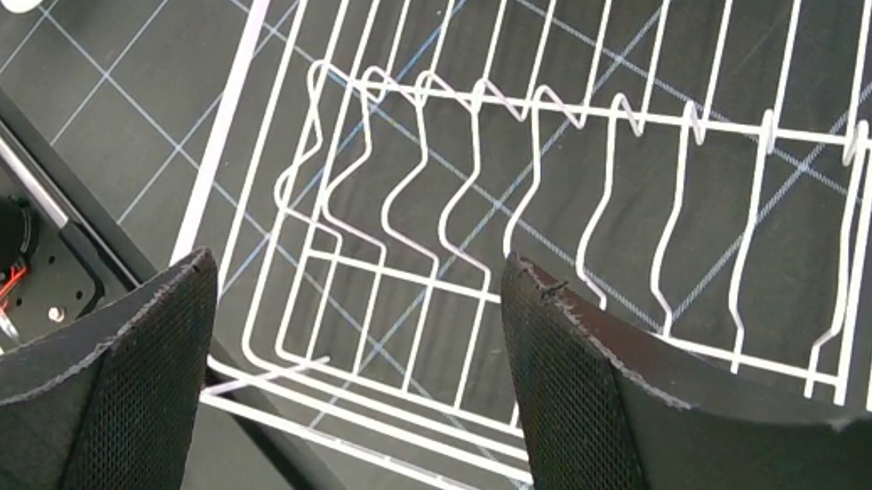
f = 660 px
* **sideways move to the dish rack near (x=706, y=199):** 18 cm to the right
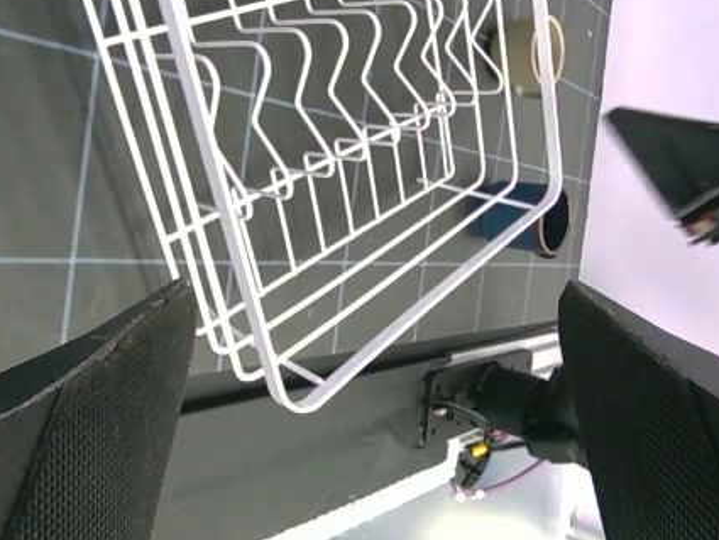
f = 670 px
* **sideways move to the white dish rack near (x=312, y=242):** 5 cm to the left
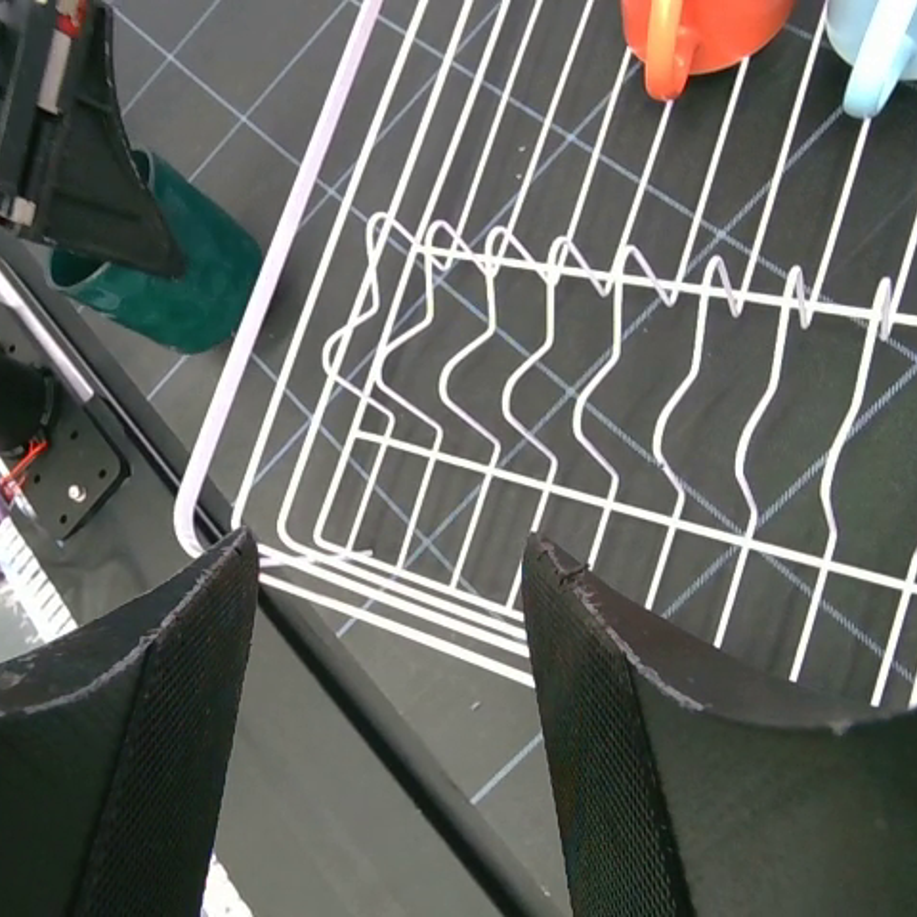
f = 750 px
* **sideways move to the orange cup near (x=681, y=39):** 13 cm to the right
